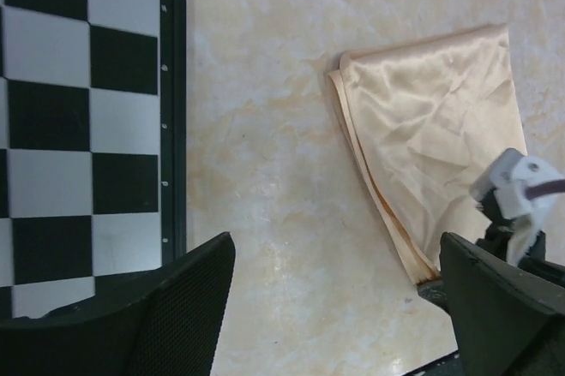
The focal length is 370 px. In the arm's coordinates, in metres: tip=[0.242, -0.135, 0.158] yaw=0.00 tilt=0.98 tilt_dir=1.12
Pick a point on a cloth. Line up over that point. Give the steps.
Cloth: pixel (423, 93)
Spot straight below the gripper: (227, 216)
Offset right in the picture ≈ 0.195 m
Offset up in the picture ≈ 0.117 m
Picture right, in the arm's axes = (cos(yaw), sin(yaw)) = (cos(0.00), sin(0.00)) = (1.000, 0.000)
Picture up, in the arm's axes = (-sin(yaw), cos(yaw)) = (0.000, 1.000)
Move = offset right × picture right + offset up × picture up = 0.195 × (1.000, 0.000) + 0.117 × (0.000, 1.000) = (0.195, 0.117) m
New position = tip + move = (0.242, -0.135) + (0.195, 0.117) = (0.437, -0.018) m
Length of the move = √(0.195² + 0.117²) = 0.227 m
Lined up before the move (within 0.02 m)? 0.227 ≥ 0.02, so no
